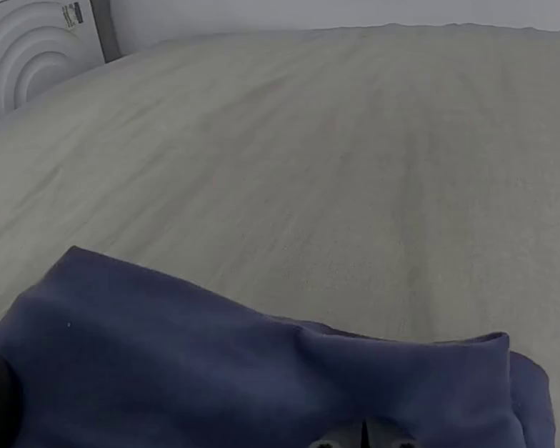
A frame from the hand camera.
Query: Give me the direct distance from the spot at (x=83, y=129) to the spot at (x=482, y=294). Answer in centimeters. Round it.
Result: About 53 centimeters.
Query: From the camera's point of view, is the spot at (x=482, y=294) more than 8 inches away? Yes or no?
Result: No.
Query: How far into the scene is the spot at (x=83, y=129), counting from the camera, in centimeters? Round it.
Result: About 51 centimeters.
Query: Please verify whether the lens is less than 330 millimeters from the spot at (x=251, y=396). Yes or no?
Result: Yes.
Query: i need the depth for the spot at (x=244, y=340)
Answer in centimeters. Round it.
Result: About 15 centimeters.
